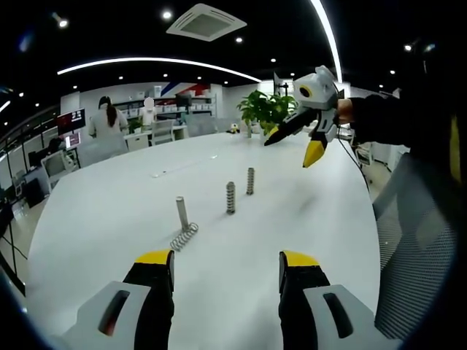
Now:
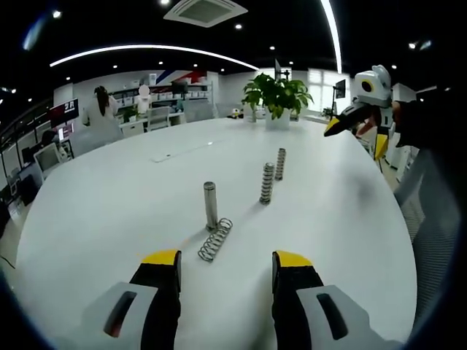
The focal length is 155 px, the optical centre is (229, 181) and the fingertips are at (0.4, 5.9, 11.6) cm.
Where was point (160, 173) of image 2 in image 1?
[157, 186]
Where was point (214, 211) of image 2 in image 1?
[184, 217]
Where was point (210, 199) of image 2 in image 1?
[181, 208]
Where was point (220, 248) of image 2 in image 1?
[186, 243]
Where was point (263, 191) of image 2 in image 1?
[228, 204]
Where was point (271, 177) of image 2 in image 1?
[232, 193]
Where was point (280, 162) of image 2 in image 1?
[250, 179]
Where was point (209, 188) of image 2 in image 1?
[179, 200]
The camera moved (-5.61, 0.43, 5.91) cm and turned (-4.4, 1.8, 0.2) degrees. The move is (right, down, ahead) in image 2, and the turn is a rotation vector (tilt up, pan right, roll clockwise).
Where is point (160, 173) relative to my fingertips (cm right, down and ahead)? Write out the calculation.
Same point in image 1: (157, 186)
Lens distortion: too large to triangulate
Depth: about 30.8 cm
Right of the camera: about -14.7 cm
Down from the camera: about -1.8 cm
Offset = (right, down, depth) - fingertips = (-14.7, -1.8, 30.8) - (0.4, 5.9, 11.6) = (-15.1, -7.7, 19.2) cm
Is that point where the fingertips would close? no
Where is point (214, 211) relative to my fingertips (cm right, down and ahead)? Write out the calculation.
Same point in image 1: (184, 217)
Lens distortion: too large to triangulate
Depth: about 15.8 cm
Right of the camera: about -1.6 cm
Down from the camera: about 3.2 cm
Offset = (right, down, depth) - fingertips = (-1.6, 3.2, 15.8) - (0.4, 5.9, 11.6) = (-2.0, -2.7, 4.2) cm
Is that point where the fingertips would close? no
